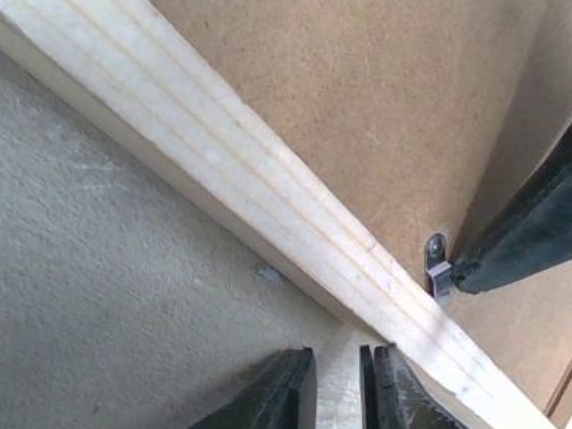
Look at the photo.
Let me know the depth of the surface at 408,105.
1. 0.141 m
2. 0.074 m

1

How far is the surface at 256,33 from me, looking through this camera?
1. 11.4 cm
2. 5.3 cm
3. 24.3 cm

1

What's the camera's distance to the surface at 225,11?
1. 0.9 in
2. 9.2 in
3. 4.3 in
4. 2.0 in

3

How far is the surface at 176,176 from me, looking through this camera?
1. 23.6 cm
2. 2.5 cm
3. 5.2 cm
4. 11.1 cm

4

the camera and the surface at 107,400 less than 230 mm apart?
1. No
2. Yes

2

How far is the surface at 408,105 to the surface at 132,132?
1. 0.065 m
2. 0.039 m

1

